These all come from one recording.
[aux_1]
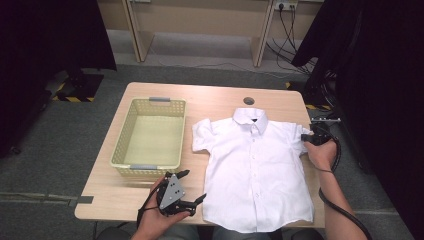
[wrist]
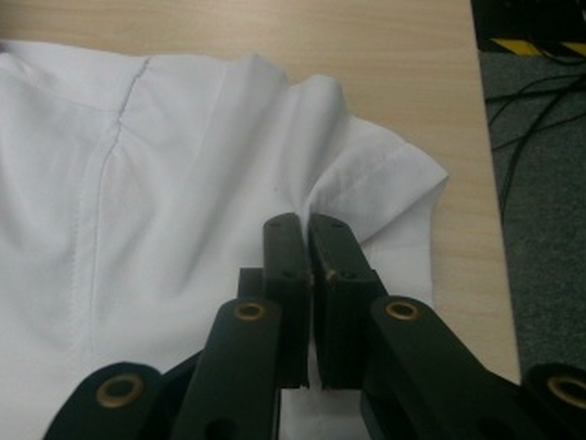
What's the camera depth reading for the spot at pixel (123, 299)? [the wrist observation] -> approximately 9.3 cm
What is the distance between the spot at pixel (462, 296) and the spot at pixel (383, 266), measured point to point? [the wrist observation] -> approximately 3.8 cm
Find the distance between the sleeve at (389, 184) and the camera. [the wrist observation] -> approximately 11.2 cm
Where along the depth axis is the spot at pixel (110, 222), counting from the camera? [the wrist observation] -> approximately 10.4 cm
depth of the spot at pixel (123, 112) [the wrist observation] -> approximately 13.1 cm
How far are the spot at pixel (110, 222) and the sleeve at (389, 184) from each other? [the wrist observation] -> approximately 7.7 cm
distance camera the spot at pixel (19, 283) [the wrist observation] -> approximately 9.6 cm
